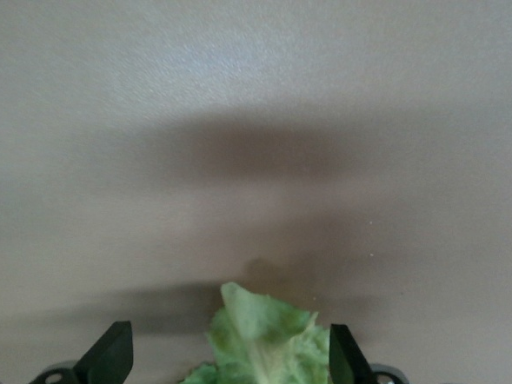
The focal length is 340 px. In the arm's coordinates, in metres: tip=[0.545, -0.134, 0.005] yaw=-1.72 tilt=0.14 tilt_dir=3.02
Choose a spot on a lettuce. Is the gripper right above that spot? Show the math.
Lettuce: at (268, 373)
Where the gripper would land: (233, 332)
Error right in the picture ~ 0.016 m
Error up in the picture ~ -0.012 m
Picture right, in the arm's axes = (cos(yaw), sin(yaw)) = (cos(-1.72), sin(-1.72)) = (-0.149, -0.989)
Picture up, in the arm's axes = (-sin(yaw), cos(yaw)) = (0.989, -0.149)
Move = error right * picture right + error up * picture up = 0.016 * (-0.149, -0.989) + (-0.012) * (0.989, -0.149) = (-0.014, -0.014) m
New position = tip + move = (0.545, -0.134) + (-0.014, -0.014) = (0.531, -0.148) m
Length of the move = sqrt((-0.014)**2 + (-0.014)**2) = 0.01980 m
Lined up (within 0.02 m)? 0.01980 < 0.02, so yes
